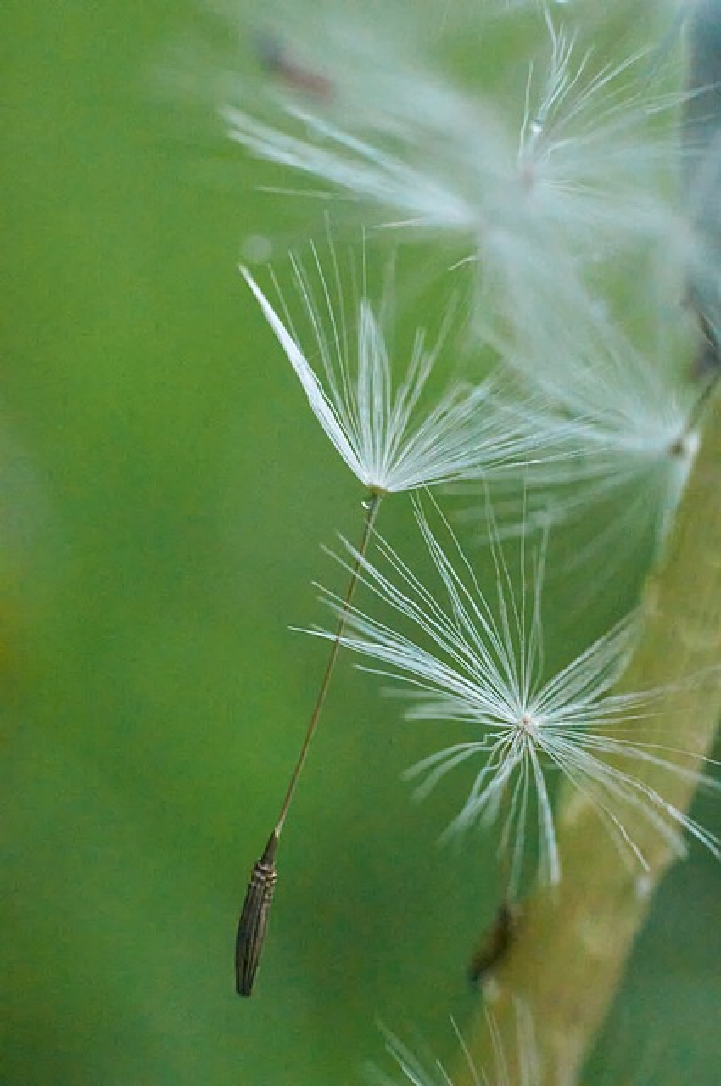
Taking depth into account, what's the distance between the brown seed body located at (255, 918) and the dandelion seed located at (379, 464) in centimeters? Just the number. 1.0
